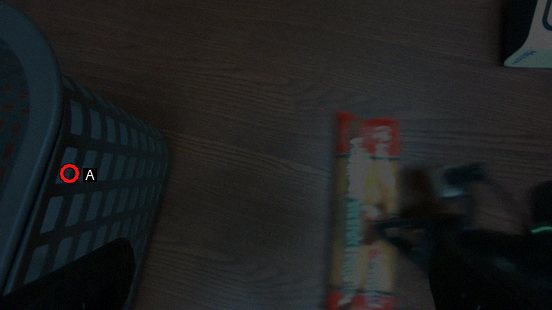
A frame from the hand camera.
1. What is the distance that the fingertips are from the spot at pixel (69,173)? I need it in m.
0.189
